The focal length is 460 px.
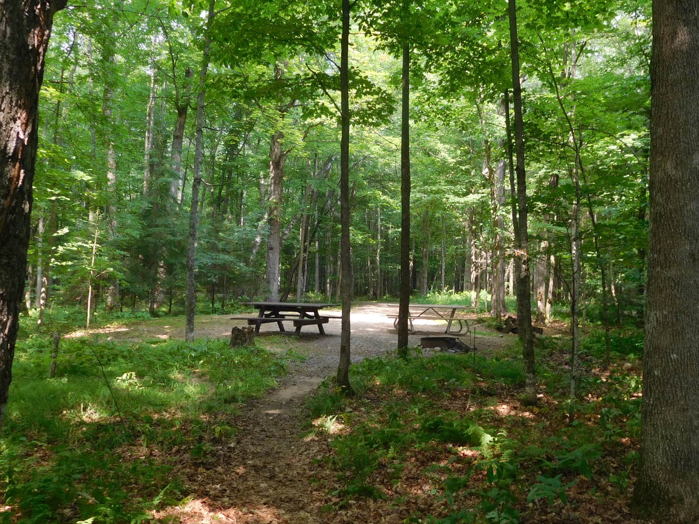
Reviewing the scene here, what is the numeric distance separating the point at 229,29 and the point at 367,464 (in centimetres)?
670

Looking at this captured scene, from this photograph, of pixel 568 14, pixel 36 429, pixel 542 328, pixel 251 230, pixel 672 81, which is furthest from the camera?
pixel 251 230

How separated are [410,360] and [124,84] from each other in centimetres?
1207

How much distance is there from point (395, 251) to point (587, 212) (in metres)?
27.7

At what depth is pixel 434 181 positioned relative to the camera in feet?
78.5

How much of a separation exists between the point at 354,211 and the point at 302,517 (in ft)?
93.5

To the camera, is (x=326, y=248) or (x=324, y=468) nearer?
(x=324, y=468)

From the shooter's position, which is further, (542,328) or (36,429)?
(542,328)

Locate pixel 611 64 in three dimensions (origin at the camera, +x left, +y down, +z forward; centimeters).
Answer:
(-857, -649, 1455)

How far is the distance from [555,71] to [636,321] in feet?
30.3

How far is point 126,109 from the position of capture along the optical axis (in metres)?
20.8

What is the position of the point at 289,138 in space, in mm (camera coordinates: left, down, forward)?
(2461, -5086, 18658)

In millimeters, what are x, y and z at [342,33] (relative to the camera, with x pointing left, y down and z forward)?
(113, -3880, 7576)

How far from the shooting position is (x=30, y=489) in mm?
3843

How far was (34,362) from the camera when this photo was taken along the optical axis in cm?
799

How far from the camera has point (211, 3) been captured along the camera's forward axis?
9.50 meters

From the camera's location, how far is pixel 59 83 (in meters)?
8.14

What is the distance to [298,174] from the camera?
27.4 meters

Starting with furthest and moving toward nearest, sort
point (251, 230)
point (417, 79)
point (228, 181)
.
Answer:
point (228, 181) > point (251, 230) > point (417, 79)

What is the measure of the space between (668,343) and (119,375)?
25.3 feet

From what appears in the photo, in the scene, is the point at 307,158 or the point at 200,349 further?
the point at 307,158

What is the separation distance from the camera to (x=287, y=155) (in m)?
21.8

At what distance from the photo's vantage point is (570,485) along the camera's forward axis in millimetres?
4088
